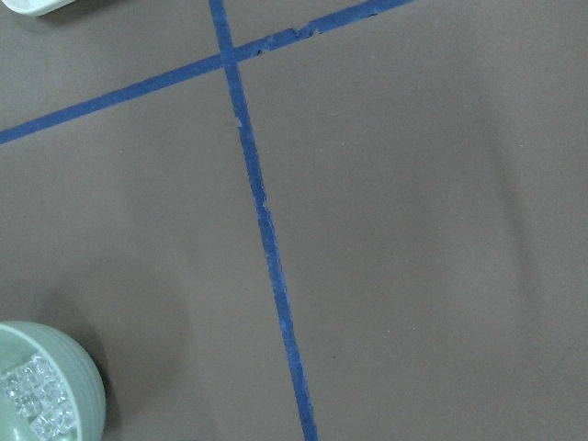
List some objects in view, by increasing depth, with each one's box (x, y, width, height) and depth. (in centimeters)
- clear plastic cube: [34, 379, 33, 31], 32.8 cm
- clear plastic cube: [29, 353, 29, 31], 32.8 cm
- light green bowl: [0, 322, 106, 119], 33.1 cm
- clear plastic cube: [14, 394, 28, 24], 33.5 cm

